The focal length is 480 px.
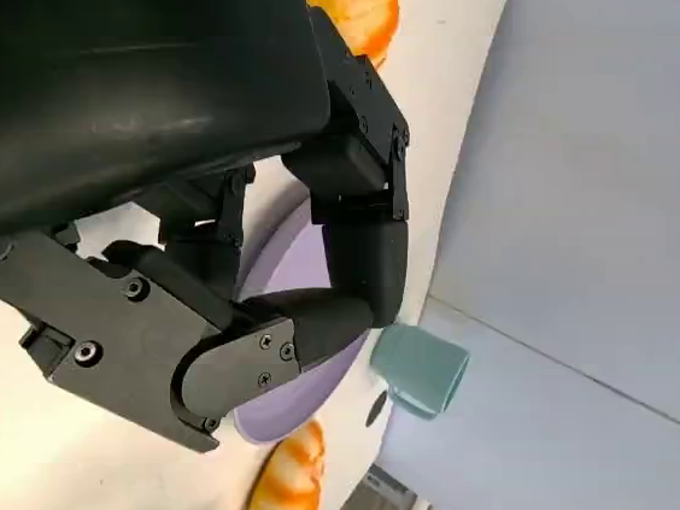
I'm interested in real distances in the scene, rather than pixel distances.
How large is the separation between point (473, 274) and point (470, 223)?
0.201ft

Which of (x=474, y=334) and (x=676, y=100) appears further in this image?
(x=474, y=334)

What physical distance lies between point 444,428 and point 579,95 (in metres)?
0.433

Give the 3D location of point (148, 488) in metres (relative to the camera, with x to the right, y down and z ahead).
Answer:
(-0.113, 0.139, 0.279)

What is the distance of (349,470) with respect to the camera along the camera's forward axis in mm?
606

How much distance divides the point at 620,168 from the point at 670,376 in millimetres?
210

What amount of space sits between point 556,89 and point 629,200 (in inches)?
4.96

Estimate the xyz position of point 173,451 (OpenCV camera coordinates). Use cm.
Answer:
(-10.1, 11.9, 28.5)

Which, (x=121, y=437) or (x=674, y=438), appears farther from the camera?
(x=674, y=438)

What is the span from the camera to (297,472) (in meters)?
0.367

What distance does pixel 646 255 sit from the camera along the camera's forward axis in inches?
17.59

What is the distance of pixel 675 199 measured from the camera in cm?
42.0

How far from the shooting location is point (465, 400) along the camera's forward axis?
1.964 feet

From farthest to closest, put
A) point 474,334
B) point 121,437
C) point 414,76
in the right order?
point 474,334
point 414,76
point 121,437

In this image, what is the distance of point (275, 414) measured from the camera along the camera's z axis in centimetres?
32.9

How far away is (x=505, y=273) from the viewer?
537mm

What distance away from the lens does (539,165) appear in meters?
0.481

